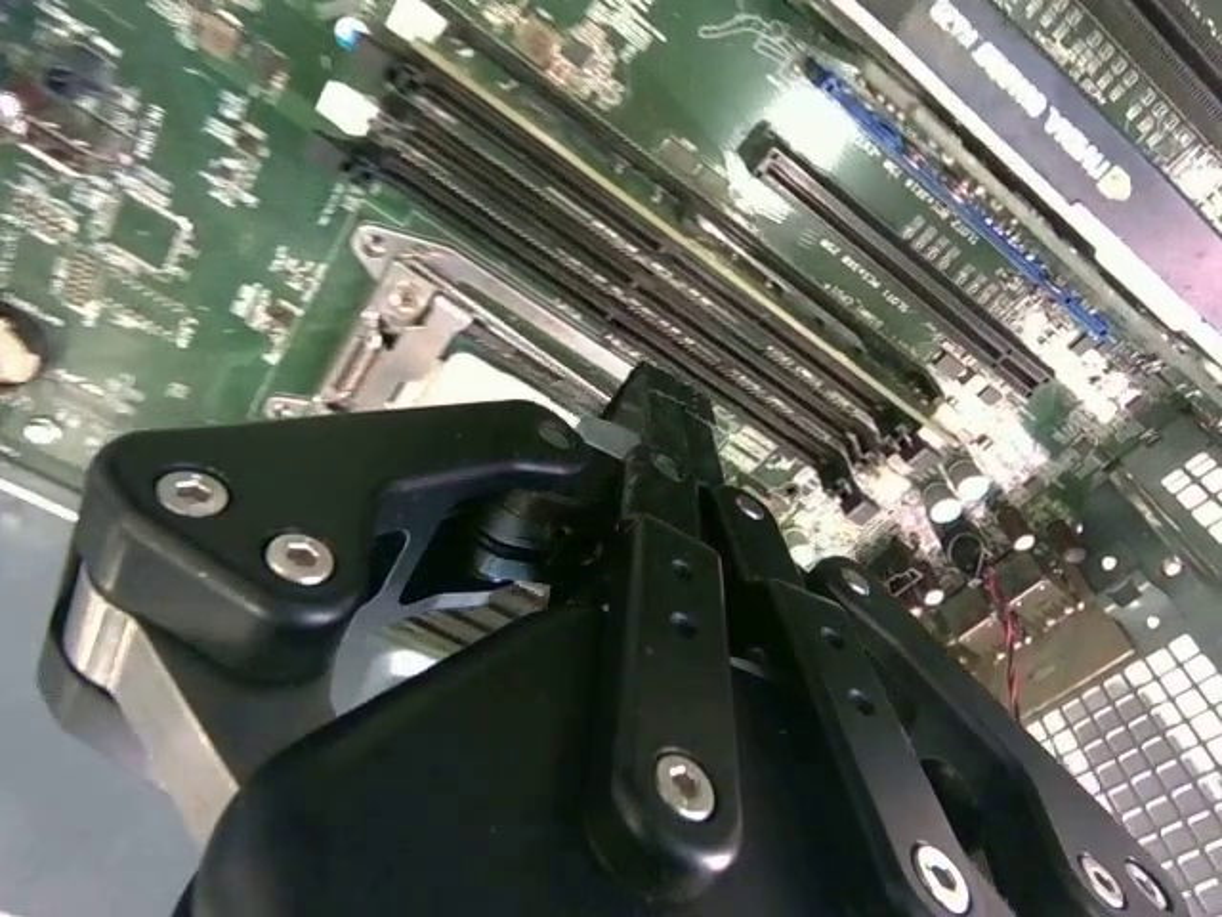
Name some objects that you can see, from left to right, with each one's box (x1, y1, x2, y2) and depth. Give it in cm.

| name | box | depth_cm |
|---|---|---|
| green motherboard | [0, 0, 1222, 552] | 17.8 |
| black RAM module | [741, 126, 1052, 395] | 17.2 |
| red wire | [983, 567, 1022, 720] | 21.1 |

